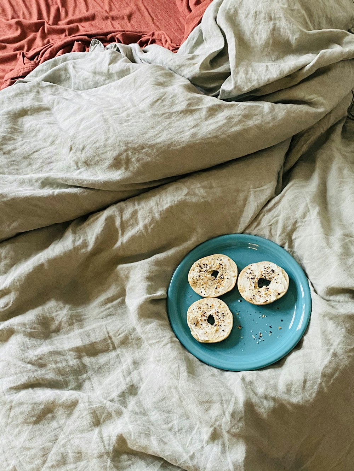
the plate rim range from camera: 1.072 metres
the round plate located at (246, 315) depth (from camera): 1.084 metres
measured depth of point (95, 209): 1.161 metres
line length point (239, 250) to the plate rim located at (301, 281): 0.140 metres
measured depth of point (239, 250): 1.147 metres
